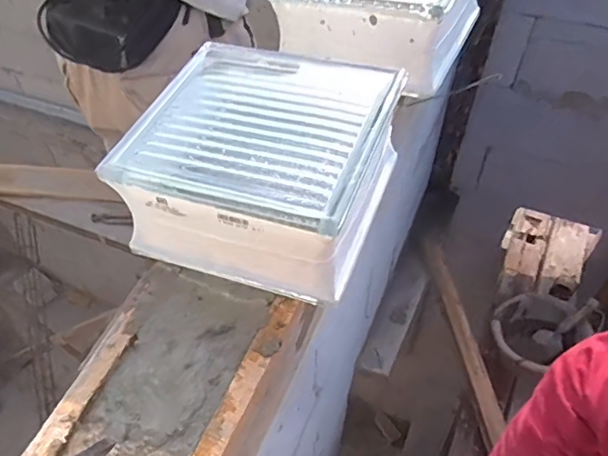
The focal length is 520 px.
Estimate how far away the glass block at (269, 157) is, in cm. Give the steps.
Edge pixels: (100, 162), (366, 238)
Actual span ≈ 23.1 cm
Span in pixels = √((366 - 100)² + (238 - 162)²) = 277 px
Distance from the camera = focal length · actual span / span in pixels = 520 · 23.1 / 277 = 43.4 cm
